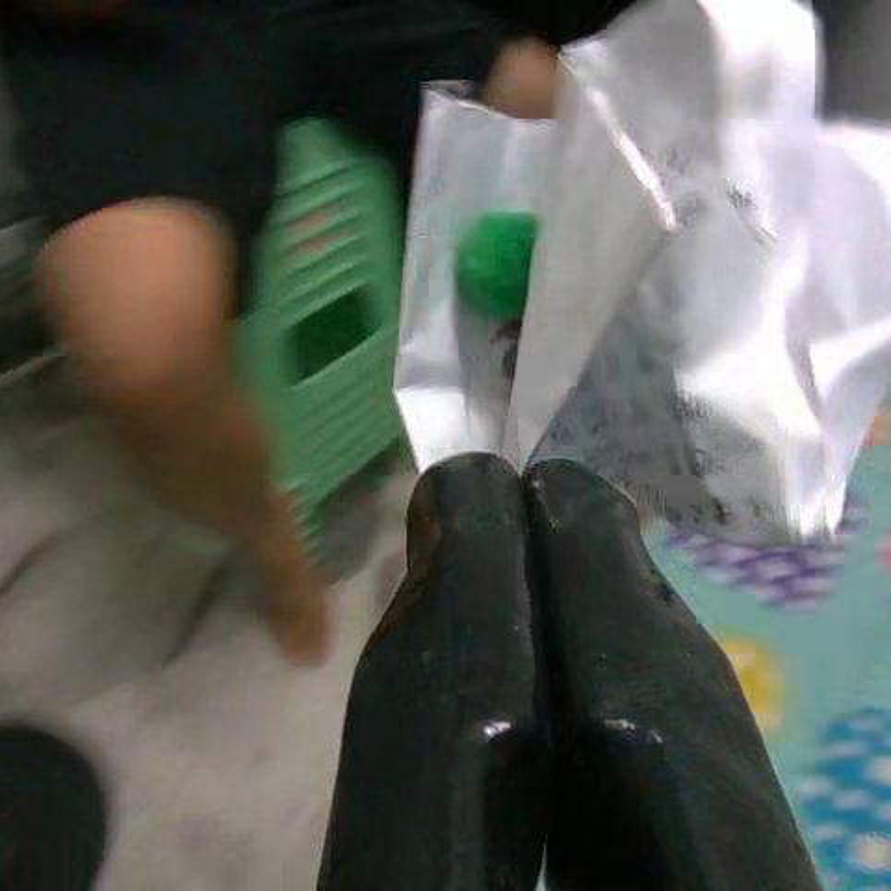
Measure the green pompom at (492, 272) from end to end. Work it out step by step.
Real size ≈ 1.7 cm
Edges: (485, 314), (502, 213)
Size in pixels = √((502 − 485)² + (314 − 213)²) = 102 px
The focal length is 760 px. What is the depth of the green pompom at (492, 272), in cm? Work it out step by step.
Depth = focal length × real size ÷ size in pixels = 760 × 1.7 ÷ 102 = 12.7 cm
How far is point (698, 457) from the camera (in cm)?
10.8
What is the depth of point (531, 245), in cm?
12.4
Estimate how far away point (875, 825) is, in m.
0.404
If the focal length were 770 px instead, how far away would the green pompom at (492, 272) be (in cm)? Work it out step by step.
Depth = focal length × real size ÷ size in pixels = 770 × 1.7 ÷ 102 = 12.8 cm
